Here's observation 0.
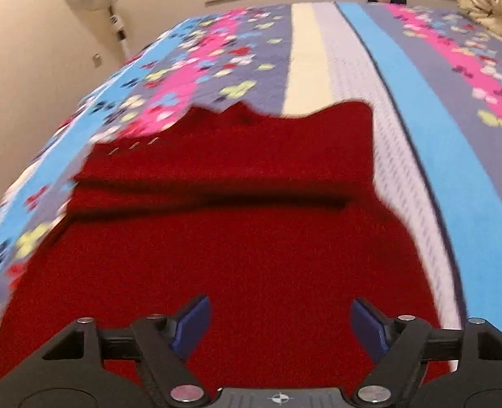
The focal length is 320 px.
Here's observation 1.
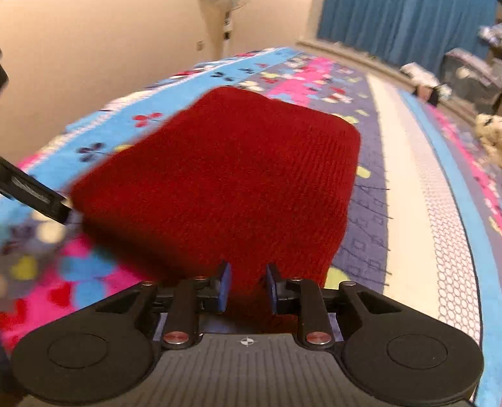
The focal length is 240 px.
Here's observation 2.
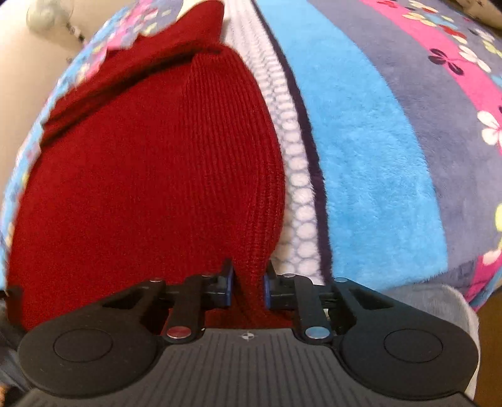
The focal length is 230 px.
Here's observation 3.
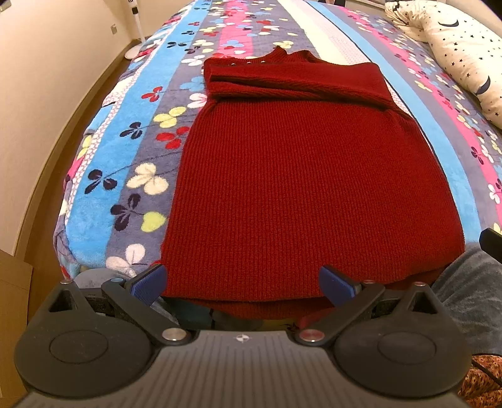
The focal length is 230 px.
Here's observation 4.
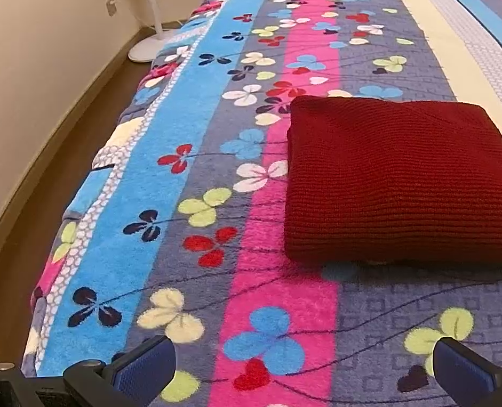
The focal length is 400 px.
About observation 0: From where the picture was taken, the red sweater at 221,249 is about 32.9 cm away.
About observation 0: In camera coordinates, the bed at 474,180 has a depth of 35.0 cm.
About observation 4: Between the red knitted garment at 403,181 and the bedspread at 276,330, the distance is 19.6 cm.
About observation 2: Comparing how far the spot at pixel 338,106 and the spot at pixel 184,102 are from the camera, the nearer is the spot at pixel 338,106.
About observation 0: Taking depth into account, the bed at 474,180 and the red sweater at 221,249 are 34.1 cm apart.
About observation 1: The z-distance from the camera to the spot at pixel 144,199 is 17.7 cm.
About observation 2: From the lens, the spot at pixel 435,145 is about 16.5 cm away.
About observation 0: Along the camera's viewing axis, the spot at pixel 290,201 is 35.3 cm out.
